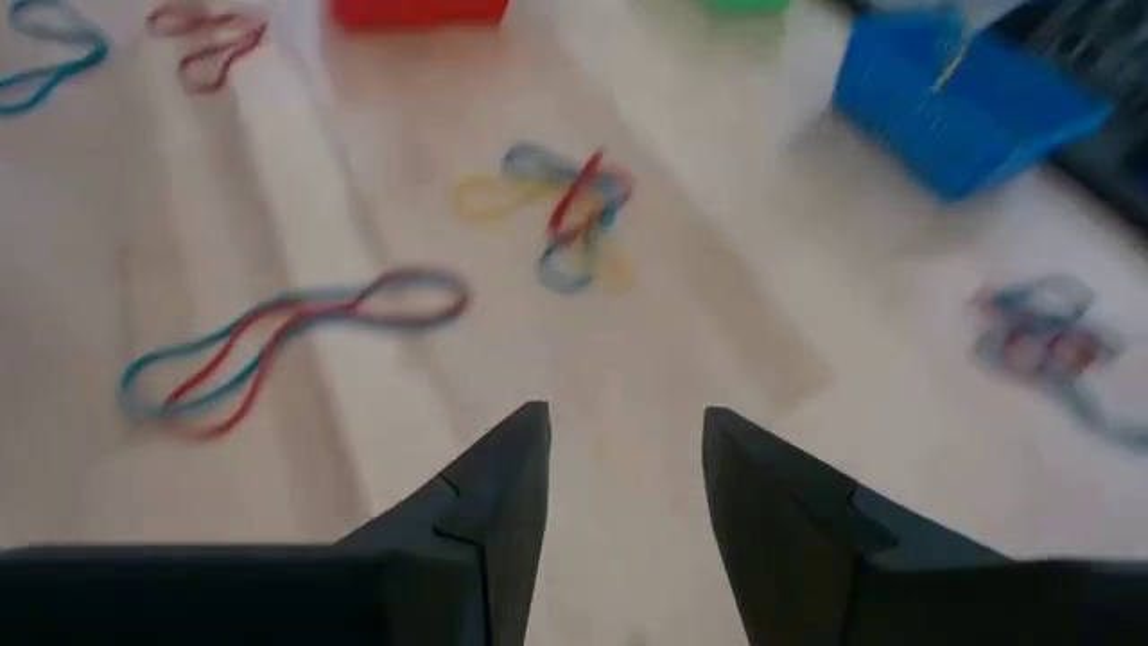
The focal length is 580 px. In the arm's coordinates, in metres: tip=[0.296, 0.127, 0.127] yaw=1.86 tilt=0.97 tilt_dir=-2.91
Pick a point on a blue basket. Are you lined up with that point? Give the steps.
Blue basket: pixel (971, 131)
Where the gripper would land if lowered straight down: (575, 581)
Error right in the picture: about 0.249 m
Error up in the picture: about 0.263 m
Picture right, in the arm's axes = (cos(yaw), sin(yaw)) = (cos(1.86), sin(1.86)) = (-0.285, 0.958)
Picture up, in the arm's axes = (-sin(yaw), cos(yaw)) = (-0.958, -0.285)
Move = error right * picture right + error up * picture up = 0.249 * (-0.285, 0.958) + 0.263 * (-0.958, -0.285) = (-0.323, 0.164) m
New position = tip + move = (0.296, 0.127) + (-0.323, 0.164) = (-0.027, 0.291) m
Distance to move = sqrt((-0.323)^2 + 0.164^2) = 0.362 m
Lined up (within 0.02 m)? 0.362 >= 0.02, so no
